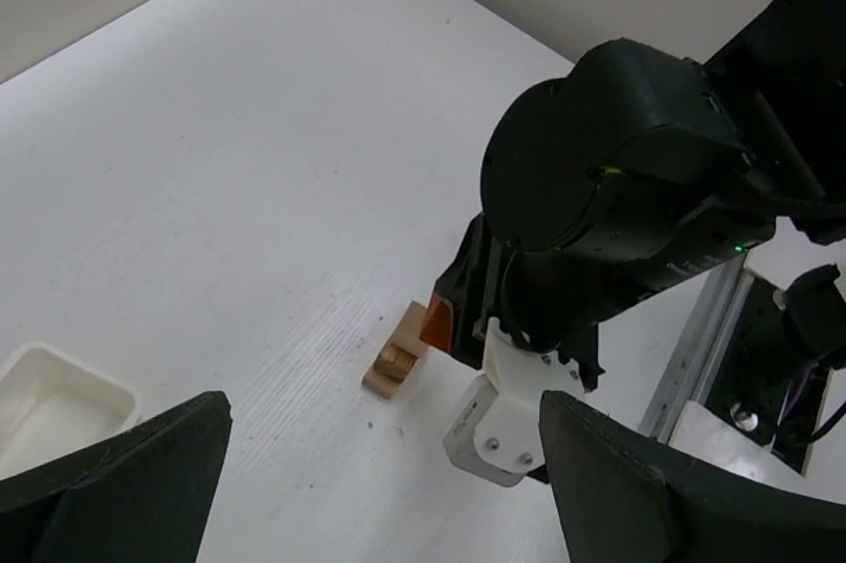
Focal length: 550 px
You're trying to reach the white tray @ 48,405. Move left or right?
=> left
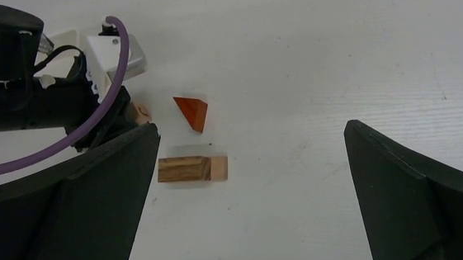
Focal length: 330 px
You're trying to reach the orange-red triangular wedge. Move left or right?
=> left
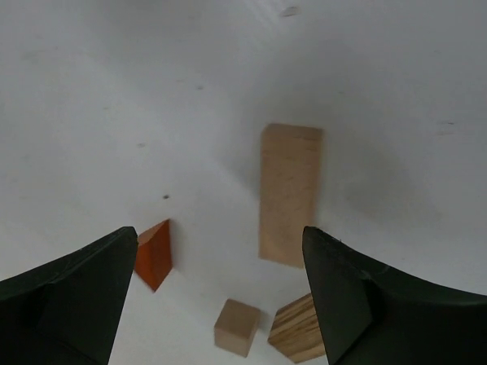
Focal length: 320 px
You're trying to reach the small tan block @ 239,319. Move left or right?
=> right
